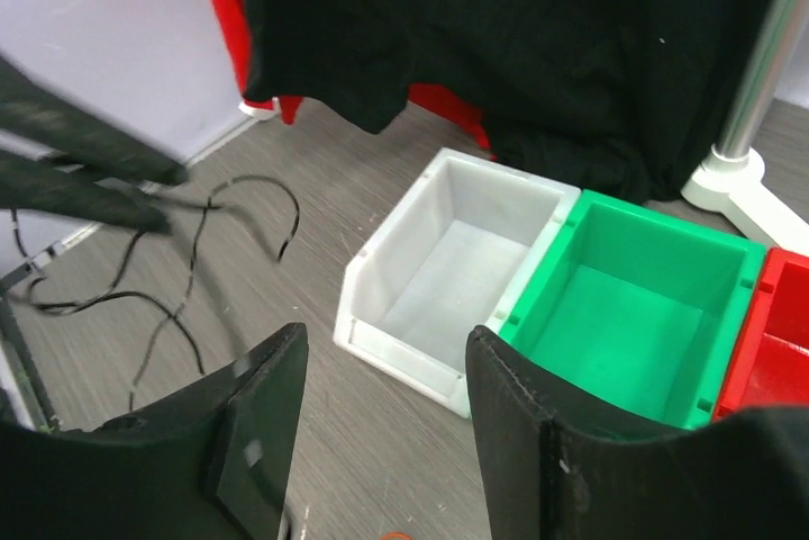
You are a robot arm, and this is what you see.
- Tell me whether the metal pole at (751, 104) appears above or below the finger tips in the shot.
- Above.
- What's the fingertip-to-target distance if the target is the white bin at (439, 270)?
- About 28.8 cm.
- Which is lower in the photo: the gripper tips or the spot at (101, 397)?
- The spot at (101, 397).
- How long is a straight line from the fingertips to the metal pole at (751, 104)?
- About 35.2 cm.
